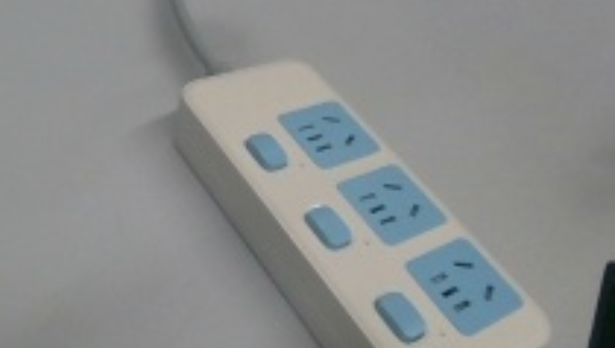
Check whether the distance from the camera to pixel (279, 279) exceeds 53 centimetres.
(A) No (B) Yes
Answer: (A)
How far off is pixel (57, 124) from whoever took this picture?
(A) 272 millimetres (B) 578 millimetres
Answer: (A)
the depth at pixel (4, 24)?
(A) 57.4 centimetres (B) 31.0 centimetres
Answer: (B)
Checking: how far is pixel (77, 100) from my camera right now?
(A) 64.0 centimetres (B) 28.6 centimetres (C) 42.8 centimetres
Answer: (B)
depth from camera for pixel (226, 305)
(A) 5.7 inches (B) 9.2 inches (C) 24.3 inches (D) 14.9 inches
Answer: (B)
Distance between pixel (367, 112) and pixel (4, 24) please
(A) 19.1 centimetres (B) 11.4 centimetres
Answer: (A)
